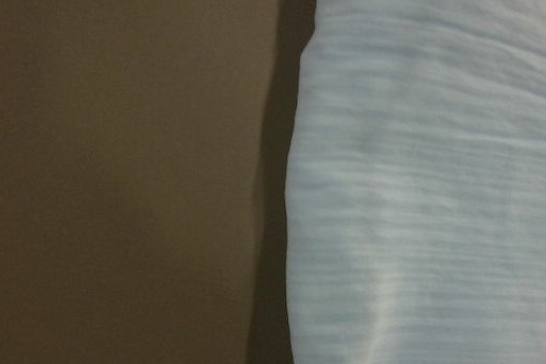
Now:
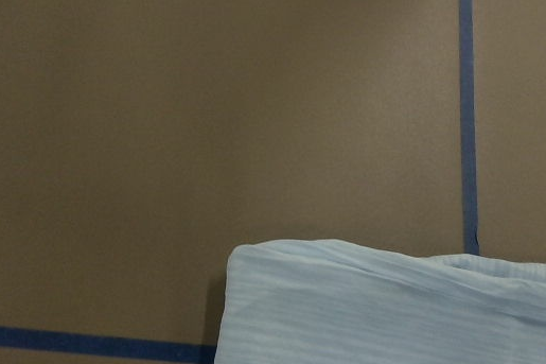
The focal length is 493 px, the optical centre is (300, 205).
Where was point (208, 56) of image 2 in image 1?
out of view
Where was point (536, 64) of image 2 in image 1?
out of view
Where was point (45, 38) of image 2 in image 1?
out of view
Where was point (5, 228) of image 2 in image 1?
out of view
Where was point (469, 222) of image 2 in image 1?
out of view
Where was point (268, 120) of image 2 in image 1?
out of view
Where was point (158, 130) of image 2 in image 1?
out of view
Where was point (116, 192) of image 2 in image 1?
out of view
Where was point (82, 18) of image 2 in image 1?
out of view
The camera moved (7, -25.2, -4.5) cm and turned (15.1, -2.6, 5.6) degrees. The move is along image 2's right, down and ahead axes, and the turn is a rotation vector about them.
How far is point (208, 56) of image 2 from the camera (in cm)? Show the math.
Same point in image 1: out of view, so can't triangulate
Estimated depth ≈ 31.6 cm
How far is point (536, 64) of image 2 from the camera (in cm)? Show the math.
Same point in image 1: out of view, so can't triangulate
Estimated depth ≈ 34.9 cm
